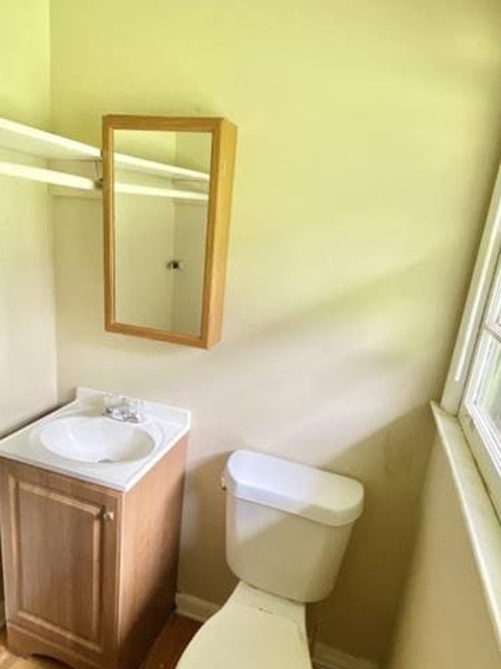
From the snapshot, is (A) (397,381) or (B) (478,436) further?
(A) (397,381)

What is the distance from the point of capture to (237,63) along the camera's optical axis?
1376 millimetres

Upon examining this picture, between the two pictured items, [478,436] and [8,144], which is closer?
[478,436]

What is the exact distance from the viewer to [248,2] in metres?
1.34

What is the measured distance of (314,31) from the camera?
1307 millimetres

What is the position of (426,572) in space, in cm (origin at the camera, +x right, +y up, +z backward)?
(46, -63, -117)

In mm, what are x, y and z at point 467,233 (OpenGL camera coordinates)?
(609, 282, -1298)

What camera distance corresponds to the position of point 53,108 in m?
1.58

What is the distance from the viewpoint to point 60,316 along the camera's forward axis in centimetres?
175

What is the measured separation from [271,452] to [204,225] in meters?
0.81

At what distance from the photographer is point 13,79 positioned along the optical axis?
1416 millimetres

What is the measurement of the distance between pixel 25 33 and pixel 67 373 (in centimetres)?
117

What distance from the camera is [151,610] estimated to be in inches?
63.9

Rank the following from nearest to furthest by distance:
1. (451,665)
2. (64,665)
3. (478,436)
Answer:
(451,665)
(478,436)
(64,665)

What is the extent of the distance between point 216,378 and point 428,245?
81cm

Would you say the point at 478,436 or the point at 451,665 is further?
the point at 478,436

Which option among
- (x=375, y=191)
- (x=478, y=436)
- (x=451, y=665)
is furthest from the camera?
(x=375, y=191)

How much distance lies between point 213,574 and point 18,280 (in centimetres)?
136

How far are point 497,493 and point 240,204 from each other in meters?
1.06

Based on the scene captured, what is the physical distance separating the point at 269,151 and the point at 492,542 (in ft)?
3.82

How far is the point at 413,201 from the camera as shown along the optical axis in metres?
1.32

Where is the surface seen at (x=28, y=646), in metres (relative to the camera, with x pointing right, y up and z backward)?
(-0.82, -1.14, -1.56)

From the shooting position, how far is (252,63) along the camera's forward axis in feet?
4.47
